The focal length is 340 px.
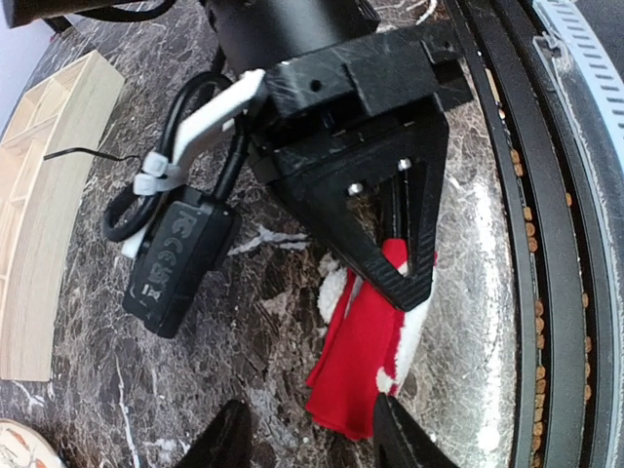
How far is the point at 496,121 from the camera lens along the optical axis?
17.3 centimetres

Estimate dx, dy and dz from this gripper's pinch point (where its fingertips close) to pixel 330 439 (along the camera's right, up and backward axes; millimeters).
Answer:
(11, -51, -56)

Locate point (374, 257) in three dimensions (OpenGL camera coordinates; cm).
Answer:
(2.6, -0.8, -12.2)

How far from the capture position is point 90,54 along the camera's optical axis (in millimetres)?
253

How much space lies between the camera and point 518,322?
0.14 metres

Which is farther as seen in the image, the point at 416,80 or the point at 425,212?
the point at 425,212

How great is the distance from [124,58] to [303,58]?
1.227 ft

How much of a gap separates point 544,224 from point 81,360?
0.32m

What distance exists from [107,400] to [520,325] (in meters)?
0.26

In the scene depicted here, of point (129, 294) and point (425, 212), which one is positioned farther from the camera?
point (425, 212)

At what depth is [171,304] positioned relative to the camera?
0.334 feet

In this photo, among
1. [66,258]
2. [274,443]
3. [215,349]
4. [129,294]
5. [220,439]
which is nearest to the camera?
[220,439]

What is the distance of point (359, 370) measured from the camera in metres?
0.13

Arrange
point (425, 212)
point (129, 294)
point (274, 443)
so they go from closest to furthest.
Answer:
point (129, 294) → point (425, 212) → point (274, 443)

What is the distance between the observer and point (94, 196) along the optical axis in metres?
0.25

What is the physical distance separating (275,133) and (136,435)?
0.677 feet

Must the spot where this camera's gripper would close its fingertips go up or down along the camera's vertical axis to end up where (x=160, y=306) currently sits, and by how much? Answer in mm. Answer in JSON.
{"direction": "up", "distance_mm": 29}

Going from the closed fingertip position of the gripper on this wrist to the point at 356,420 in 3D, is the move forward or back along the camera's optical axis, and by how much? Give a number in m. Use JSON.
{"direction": "forward", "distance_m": 0.033}

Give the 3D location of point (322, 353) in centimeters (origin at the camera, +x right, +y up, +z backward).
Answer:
(0.9, -5.7, -15.4)

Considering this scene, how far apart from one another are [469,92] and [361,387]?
11.7 cm

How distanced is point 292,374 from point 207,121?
0.13 meters

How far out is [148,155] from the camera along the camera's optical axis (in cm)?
8.6

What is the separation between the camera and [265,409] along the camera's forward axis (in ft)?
0.53

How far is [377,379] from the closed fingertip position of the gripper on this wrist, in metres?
0.05

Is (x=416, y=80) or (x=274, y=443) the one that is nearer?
(x=416, y=80)

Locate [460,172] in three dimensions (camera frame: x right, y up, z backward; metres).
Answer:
(0.087, 0.035, -0.171)

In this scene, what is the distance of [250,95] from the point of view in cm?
9.1
